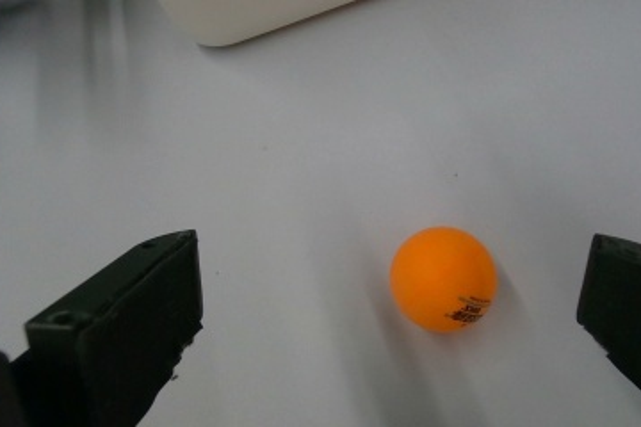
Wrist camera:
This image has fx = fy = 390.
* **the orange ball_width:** 4 cm
